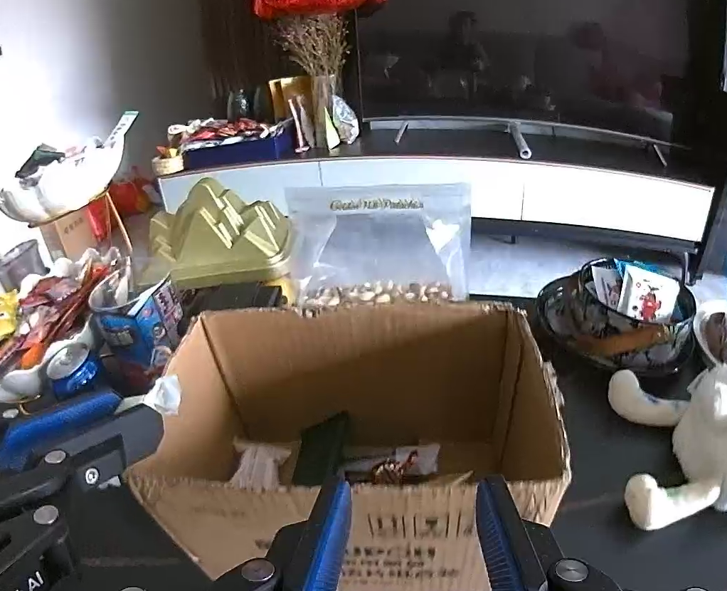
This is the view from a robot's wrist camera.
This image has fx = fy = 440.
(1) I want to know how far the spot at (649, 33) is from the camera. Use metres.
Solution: Around 1.101 m.
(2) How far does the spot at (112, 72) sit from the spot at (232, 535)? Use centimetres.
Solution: Roughly 303.7 cm in a straight line.
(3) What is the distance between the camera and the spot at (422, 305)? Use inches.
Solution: Close to 11.6 in.
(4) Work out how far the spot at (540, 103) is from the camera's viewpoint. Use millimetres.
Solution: Somewhere near 1381 mm.
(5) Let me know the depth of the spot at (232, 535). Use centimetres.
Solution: It's roughly 21.4 cm from the lens.
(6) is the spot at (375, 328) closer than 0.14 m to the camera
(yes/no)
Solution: No.
